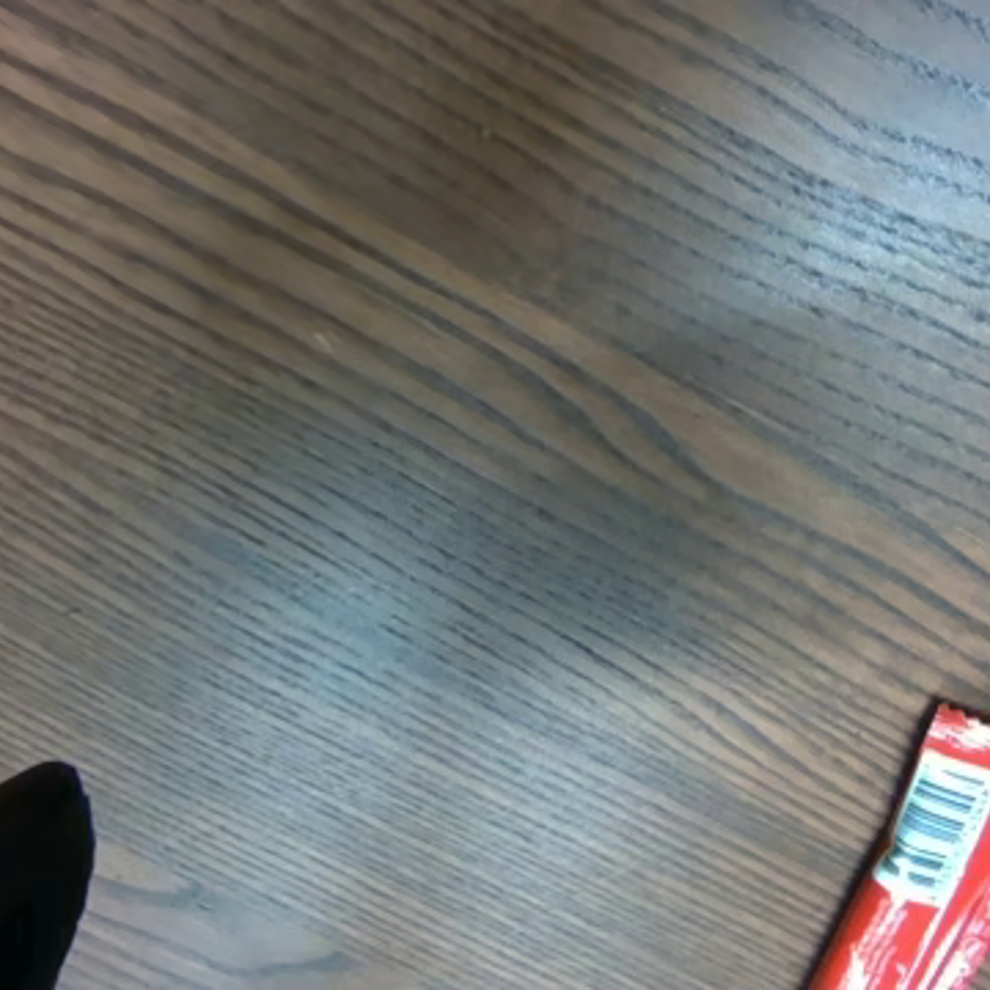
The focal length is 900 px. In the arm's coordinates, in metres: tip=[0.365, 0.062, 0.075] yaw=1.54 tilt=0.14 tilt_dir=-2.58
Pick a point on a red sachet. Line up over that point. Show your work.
Red sachet: pixel (944, 884)
Spot straight below the gripper: (577, 532)
Offset right in the picture ~ 0.081 m
Offset up in the picture ~ -0.079 m
Picture right, in the arm's axes = (cos(yaw), sin(yaw)) = (cos(1.54), sin(1.54)) = (0.031, 1.000)
Picture up, in the arm's axes = (-sin(yaw), cos(yaw)) = (-1.000, 0.031)
Move = offset right * picture right + offset up * picture up = 0.081 * (0.031, 1.000) + (-0.079) * (-1.000, 0.031) = (0.082, 0.079) m
Target = tip + move = (0.365, 0.062) + (0.082, 0.079) = (0.447, 0.141) m
Length of the move = sqrt(0.082**2 + 0.079**2) = 0.114 m
Lined up before moving (within 0.02 m)? 0.114 >= 0.02, so no
